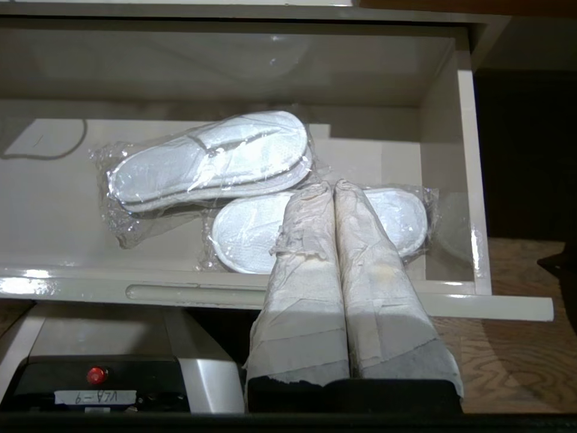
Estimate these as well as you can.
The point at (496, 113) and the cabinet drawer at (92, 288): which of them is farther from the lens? point at (496, 113)
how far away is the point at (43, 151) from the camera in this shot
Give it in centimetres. 55.1
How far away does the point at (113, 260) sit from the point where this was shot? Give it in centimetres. 50.8
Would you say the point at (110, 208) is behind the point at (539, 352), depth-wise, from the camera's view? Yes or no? no
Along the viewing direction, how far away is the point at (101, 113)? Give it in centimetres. 56.3
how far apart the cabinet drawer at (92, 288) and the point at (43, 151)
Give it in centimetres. 33.1
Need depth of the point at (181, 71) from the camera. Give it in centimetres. 48.7
